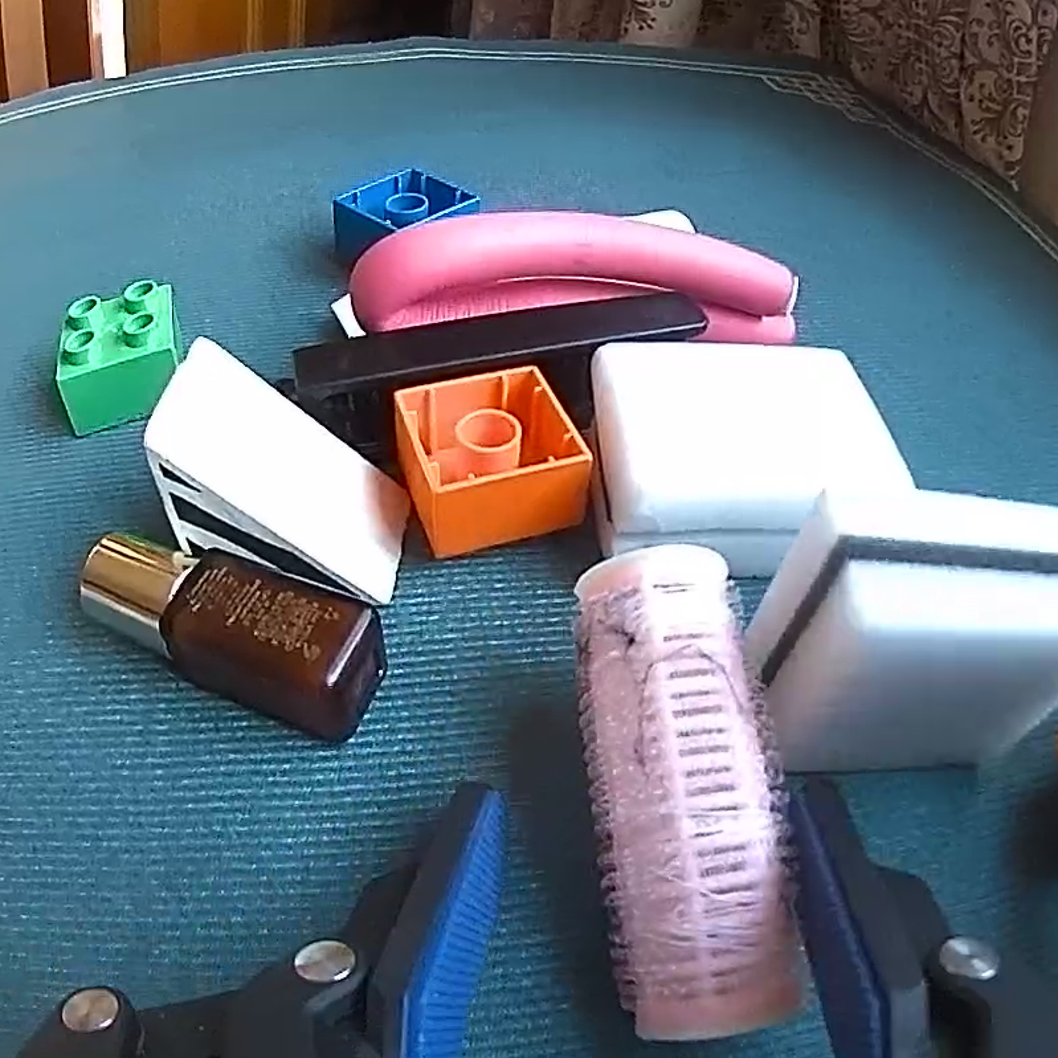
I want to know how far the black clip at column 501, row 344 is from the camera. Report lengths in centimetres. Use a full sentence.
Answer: In camera coordinates, the black clip at column 501, row 344 has a depth of 16.6 cm.
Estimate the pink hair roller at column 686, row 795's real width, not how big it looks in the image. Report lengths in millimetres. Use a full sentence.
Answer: The pink hair roller at column 686, row 795 is approximately 27 mm in width.
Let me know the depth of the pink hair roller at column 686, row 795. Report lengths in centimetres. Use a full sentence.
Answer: The distance from the camera to the pink hair roller at column 686, row 795 is 10.5 cm.
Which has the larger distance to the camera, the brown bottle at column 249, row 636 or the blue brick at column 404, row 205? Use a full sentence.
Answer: When the brown bottle at column 249, row 636 and the blue brick at column 404, row 205 are compared by camera distance, the farther is the blue brick.
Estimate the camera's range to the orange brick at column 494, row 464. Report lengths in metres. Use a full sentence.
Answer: The orange brick at column 494, row 464 has a depth from the camera of 0.154 m.
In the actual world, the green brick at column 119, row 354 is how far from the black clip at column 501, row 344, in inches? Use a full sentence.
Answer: In the real scene, the green brick at column 119, row 354 and the black clip at column 501, row 344 are separated by 3.7 in, point to point.
